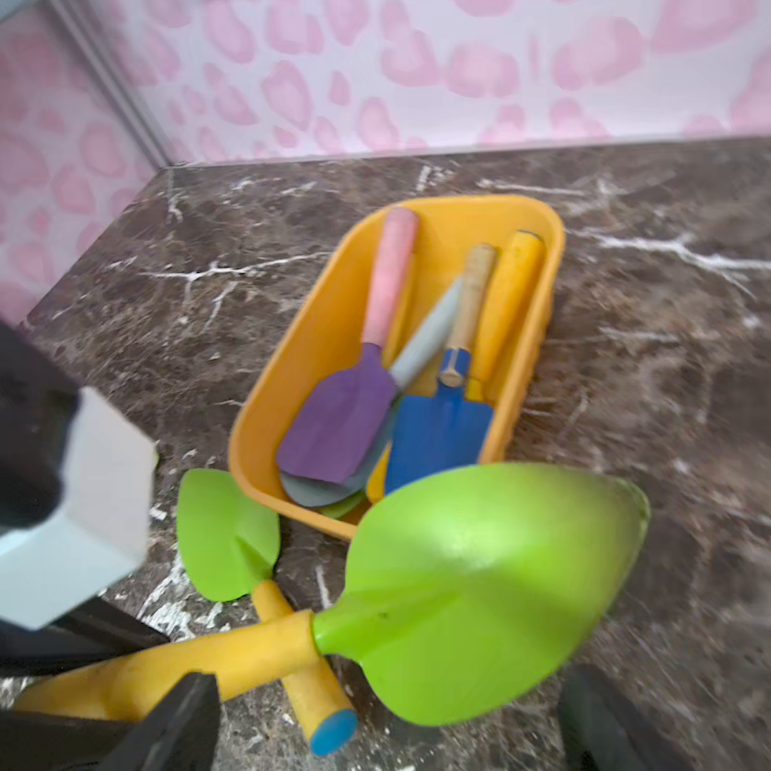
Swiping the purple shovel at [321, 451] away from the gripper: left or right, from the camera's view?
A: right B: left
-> B
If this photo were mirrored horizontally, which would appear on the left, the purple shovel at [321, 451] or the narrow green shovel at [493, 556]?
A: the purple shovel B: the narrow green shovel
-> B
